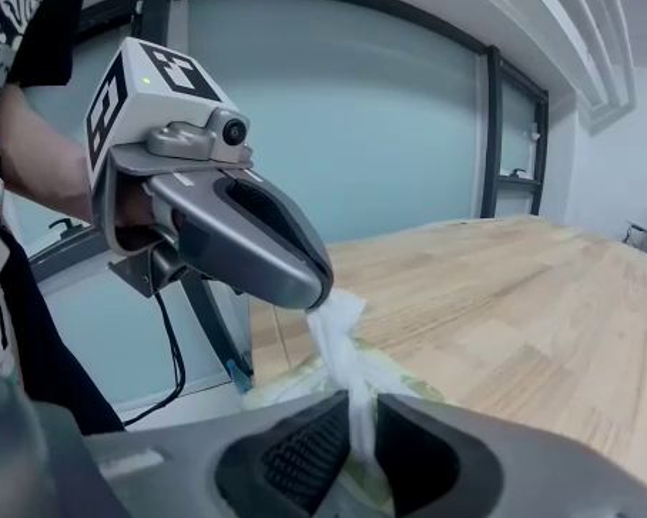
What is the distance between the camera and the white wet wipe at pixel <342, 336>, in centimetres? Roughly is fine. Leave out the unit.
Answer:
12
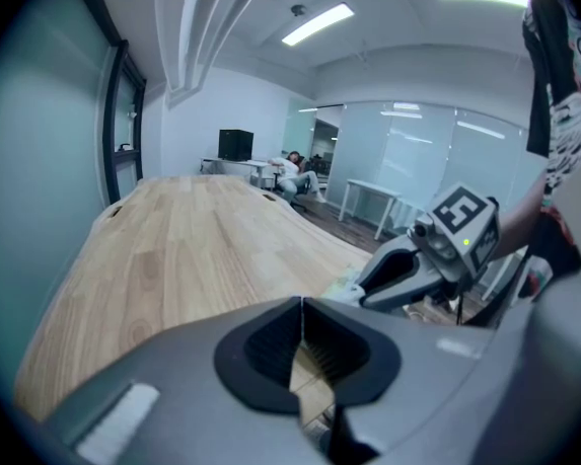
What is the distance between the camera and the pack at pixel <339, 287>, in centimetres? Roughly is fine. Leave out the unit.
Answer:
20
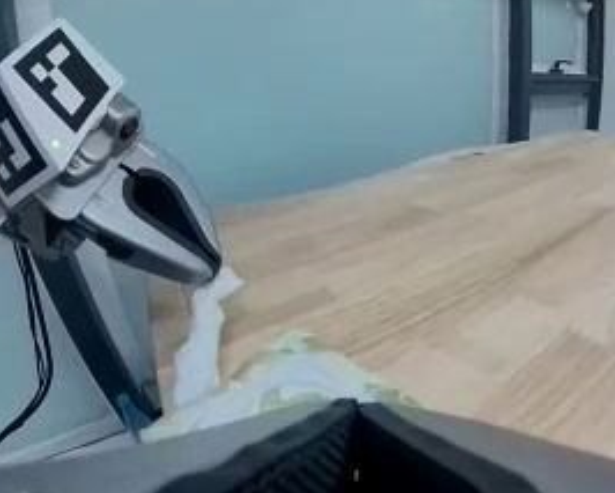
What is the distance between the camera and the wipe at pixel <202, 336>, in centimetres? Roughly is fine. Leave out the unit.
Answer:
27
